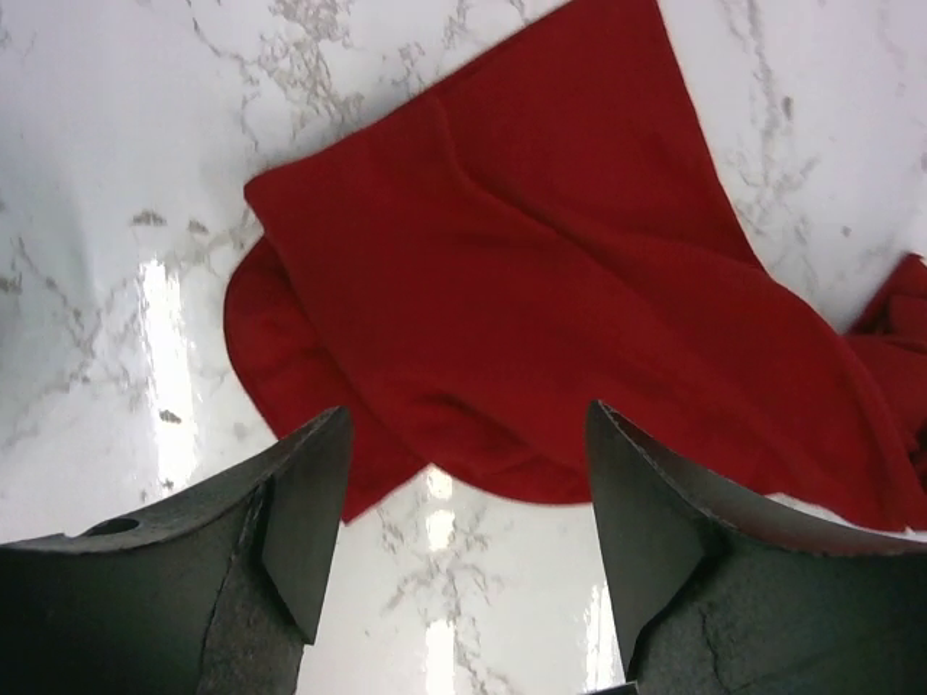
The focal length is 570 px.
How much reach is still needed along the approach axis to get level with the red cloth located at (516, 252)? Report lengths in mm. 141
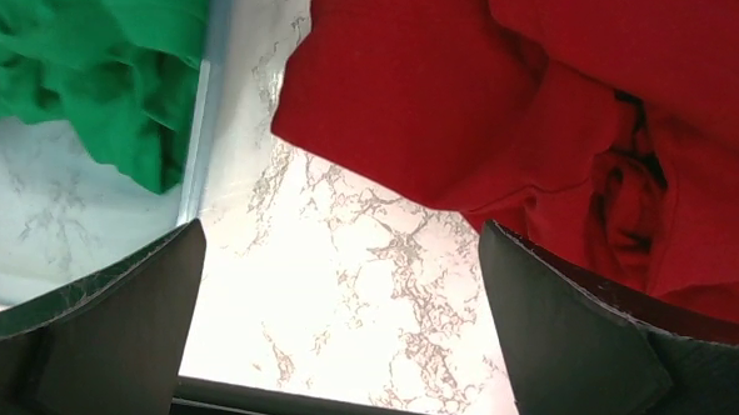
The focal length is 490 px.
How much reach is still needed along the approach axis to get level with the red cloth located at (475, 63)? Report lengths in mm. 105
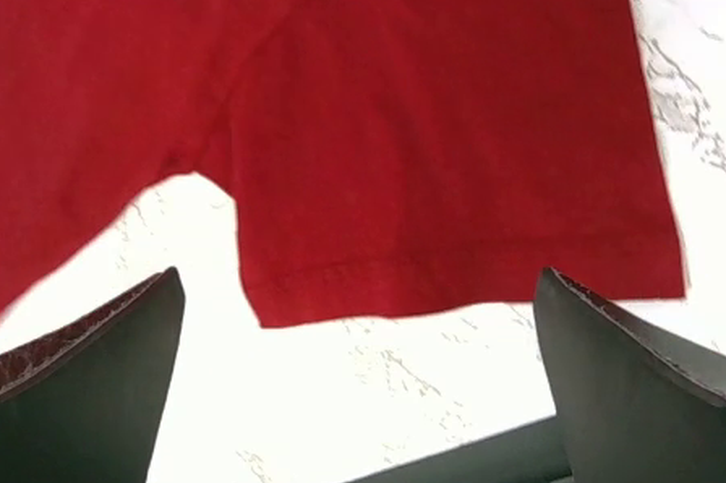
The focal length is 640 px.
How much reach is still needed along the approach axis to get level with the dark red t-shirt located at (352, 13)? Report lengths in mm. 135
